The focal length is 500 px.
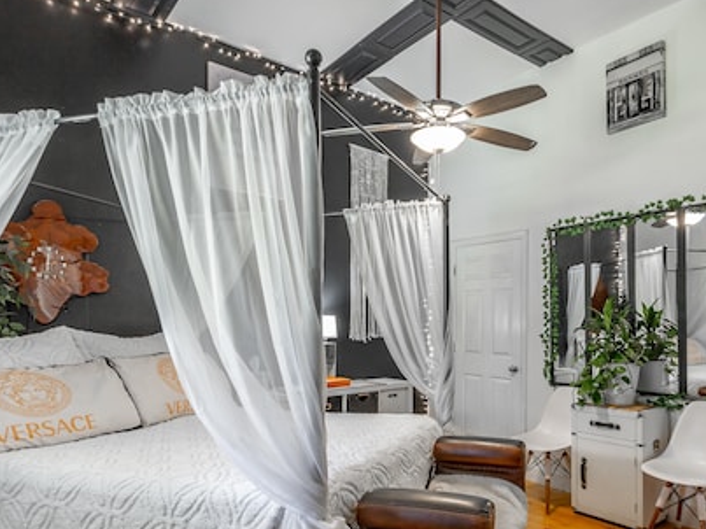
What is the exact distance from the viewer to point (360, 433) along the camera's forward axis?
2.50 metres

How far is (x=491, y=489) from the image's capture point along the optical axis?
2240 mm

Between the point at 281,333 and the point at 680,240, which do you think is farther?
the point at 680,240

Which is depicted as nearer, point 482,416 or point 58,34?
point 58,34

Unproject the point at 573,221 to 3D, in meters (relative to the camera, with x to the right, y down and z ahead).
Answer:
(1.76, -0.34, 3.84)

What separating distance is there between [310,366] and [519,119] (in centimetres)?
363

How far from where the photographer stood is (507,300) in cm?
434

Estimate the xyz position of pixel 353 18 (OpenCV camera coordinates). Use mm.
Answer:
(32, -1753, 3825)

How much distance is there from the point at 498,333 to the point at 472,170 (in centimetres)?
159

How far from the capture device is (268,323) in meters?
1.66

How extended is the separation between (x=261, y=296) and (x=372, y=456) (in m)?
0.91

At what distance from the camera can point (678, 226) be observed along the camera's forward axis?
3.16 metres

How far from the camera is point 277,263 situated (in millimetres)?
1666

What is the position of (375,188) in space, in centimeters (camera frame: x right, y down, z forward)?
(25, -72, 494)

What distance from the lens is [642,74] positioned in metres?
3.47

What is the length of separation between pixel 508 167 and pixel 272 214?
328 cm

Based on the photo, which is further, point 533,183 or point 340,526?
point 533,183

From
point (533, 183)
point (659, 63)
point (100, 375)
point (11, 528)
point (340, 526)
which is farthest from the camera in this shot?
point (533, 183)

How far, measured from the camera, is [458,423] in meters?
4.66

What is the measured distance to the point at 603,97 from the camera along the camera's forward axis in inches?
147

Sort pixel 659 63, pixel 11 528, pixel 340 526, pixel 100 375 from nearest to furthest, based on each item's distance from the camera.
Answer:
pixel 340 526 → pixel 11 528 → pixel 100 375 → pixel 659 63

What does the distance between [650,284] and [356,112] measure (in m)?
3.00

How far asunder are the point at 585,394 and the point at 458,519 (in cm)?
206
